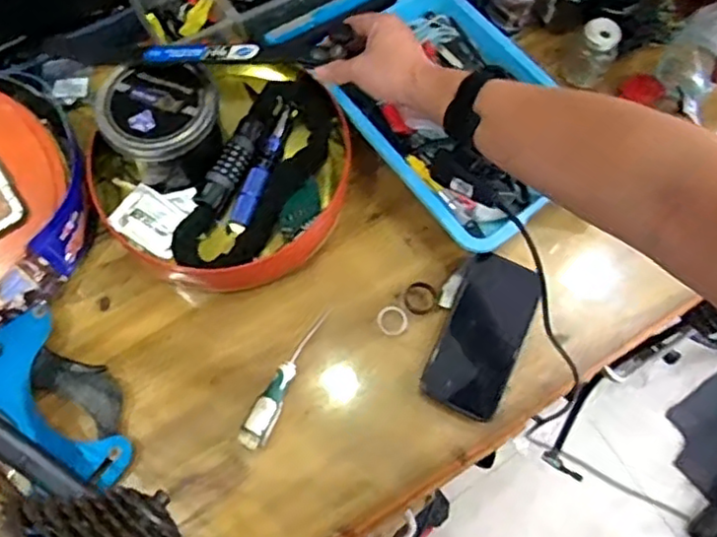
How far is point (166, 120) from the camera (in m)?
0.67
